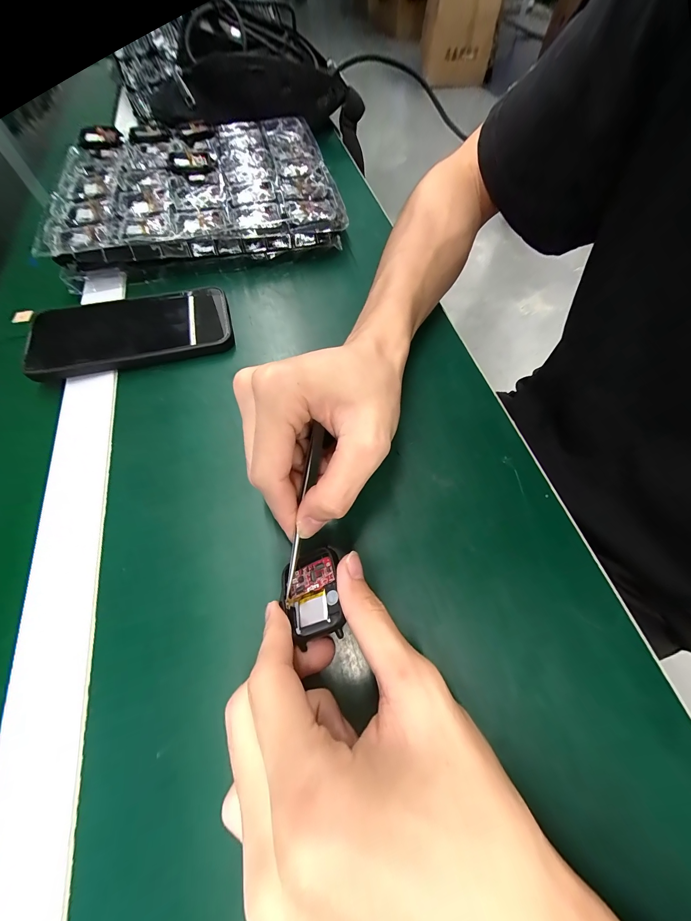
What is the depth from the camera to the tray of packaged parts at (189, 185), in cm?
34.7
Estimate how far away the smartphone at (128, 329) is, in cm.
26.4
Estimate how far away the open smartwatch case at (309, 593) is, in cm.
16.8
